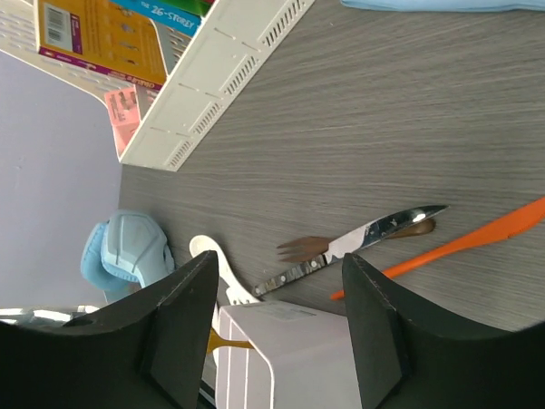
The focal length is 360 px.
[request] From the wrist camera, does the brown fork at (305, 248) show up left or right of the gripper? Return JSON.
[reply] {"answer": "right"}
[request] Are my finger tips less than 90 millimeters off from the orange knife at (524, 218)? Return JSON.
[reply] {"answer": false}
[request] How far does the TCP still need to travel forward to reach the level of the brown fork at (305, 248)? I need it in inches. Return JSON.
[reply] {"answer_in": 4.7}
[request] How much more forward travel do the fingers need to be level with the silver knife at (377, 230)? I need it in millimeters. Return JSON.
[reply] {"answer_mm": 94}
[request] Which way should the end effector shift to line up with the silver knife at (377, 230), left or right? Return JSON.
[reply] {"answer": "right"}
